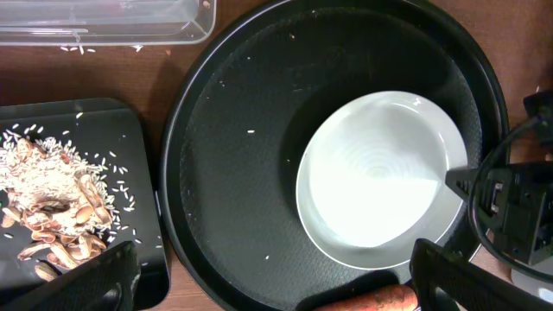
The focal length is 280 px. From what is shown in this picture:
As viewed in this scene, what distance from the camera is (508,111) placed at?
0.313 metres

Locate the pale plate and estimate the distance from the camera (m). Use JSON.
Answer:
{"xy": [380, 182], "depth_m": 0.301}

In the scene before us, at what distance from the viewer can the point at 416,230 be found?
319 millimetres

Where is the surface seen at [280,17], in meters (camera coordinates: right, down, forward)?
(0.003, -0.122, 0.246)

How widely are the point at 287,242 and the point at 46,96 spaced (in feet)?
0.855

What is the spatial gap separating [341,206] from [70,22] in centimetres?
29.8

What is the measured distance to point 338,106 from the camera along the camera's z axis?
27.6 cm

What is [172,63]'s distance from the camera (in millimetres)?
252

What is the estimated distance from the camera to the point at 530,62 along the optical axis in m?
0.306

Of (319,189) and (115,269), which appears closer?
(115,269)

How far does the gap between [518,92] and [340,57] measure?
214 mm

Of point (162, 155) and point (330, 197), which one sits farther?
point (330, 197)

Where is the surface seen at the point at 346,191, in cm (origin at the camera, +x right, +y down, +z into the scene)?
(7.3, 3.7, 29.7)

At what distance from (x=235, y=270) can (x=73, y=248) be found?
0.152 m

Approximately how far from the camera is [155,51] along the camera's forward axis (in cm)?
24.8

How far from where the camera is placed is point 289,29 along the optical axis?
0.254 m

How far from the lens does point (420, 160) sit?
30.2 centimetres
